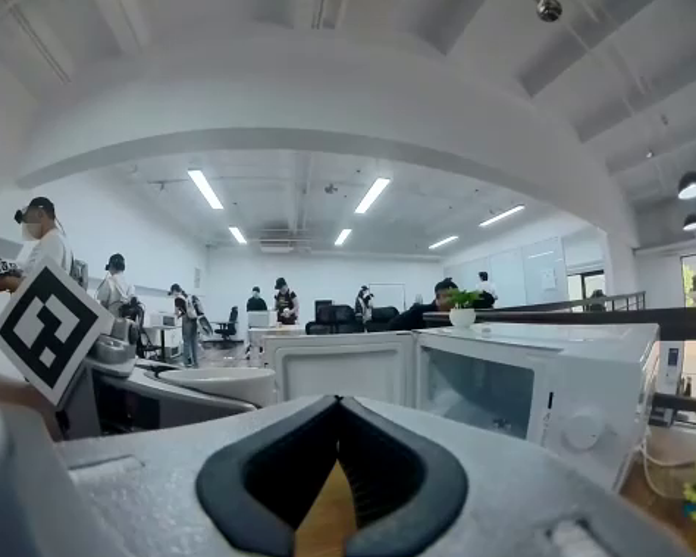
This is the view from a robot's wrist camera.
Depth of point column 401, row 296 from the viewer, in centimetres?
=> 539.4 cm
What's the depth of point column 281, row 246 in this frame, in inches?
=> 195.2 in
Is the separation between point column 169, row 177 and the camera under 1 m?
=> no
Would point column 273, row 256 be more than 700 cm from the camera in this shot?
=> no
